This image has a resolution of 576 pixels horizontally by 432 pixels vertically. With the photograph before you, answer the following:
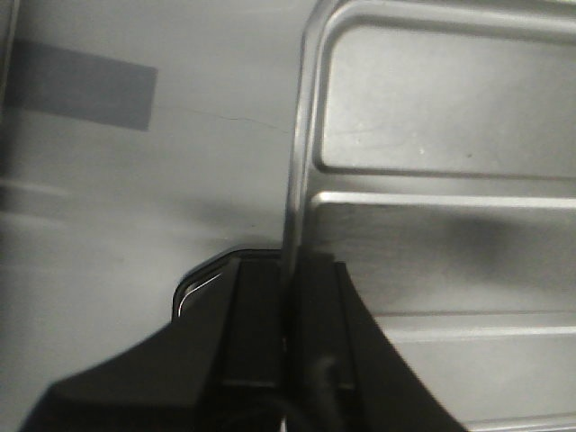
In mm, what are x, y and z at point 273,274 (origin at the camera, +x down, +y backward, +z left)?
(19, -108, 1)

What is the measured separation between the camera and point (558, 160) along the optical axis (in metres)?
0.156

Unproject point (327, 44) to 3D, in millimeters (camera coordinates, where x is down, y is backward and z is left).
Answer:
(-47, -139, -16)

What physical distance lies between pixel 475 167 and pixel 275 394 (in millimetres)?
113

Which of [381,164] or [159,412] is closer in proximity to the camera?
[159,412]

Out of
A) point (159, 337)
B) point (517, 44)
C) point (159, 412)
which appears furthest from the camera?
point (517, 44)

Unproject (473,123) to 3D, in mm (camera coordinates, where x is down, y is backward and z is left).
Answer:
(-25, -152, -67)

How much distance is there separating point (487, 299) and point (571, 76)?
0.088 m

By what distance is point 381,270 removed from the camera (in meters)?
0.164

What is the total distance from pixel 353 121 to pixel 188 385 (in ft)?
0.368

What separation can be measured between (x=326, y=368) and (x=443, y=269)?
111 mm

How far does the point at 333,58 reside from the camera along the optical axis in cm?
14.5

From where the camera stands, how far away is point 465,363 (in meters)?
0.172

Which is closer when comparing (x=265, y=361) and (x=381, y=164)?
(x=265, y=361)

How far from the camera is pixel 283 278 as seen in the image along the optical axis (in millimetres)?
108

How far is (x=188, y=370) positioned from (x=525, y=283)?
153 millimetres

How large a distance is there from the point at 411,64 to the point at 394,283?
79mm

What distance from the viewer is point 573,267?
174 millimetres

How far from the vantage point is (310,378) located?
7.3 cm

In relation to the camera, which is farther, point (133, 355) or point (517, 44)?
point (517, 44)

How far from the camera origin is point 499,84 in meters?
0.151

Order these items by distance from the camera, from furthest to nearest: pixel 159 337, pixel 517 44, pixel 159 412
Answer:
pixel 517 44, pixel 159 337, pixel 159 412

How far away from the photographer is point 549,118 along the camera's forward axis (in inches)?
6.06
